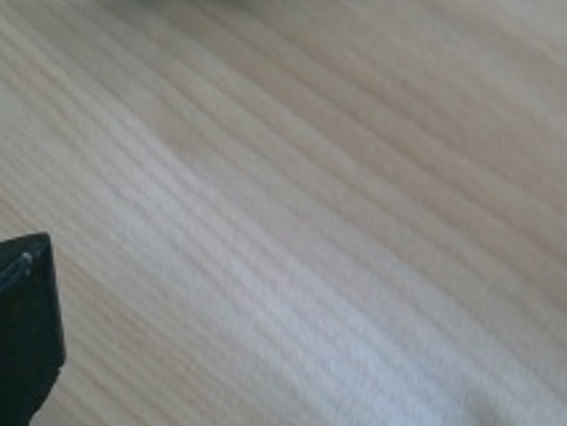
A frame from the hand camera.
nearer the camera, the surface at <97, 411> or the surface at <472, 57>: surface at <97, 411>
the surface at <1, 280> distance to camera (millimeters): 72
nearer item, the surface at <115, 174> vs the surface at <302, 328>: surface at <302, 328>
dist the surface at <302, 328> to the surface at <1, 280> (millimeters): 83
